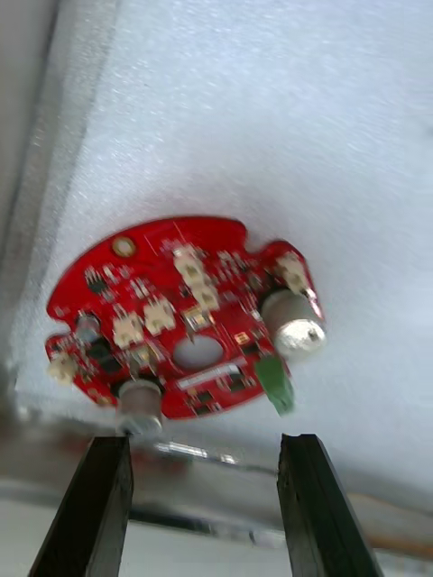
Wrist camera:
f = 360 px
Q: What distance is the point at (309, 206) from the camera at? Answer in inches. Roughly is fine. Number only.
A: 4
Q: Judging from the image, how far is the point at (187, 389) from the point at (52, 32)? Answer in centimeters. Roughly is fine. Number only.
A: 12
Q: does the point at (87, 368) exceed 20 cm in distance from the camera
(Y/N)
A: N
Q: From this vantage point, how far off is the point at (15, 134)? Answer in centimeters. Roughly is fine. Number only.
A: 10
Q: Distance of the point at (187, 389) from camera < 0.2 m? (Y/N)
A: Y
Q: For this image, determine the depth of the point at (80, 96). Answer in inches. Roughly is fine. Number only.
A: 4
